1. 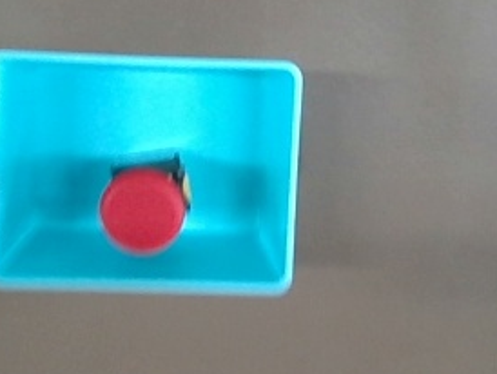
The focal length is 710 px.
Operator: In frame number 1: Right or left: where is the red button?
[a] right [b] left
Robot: [b]
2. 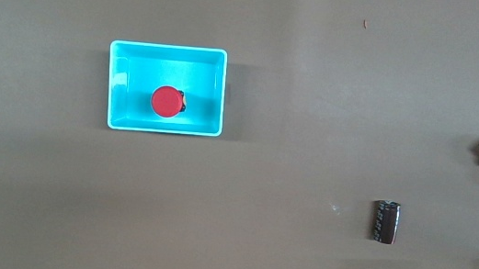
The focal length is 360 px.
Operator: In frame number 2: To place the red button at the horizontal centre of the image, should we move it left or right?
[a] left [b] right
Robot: [b]
